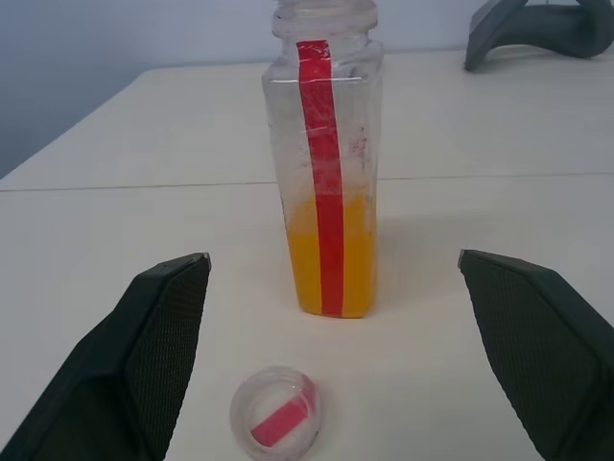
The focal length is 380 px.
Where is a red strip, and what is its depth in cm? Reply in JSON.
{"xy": [314, 53], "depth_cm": 13.5}
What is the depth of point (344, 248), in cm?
17.6
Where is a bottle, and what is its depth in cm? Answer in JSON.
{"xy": [322, 85], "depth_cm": 13.4}
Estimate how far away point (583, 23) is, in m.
0.474
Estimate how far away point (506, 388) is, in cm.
8.3
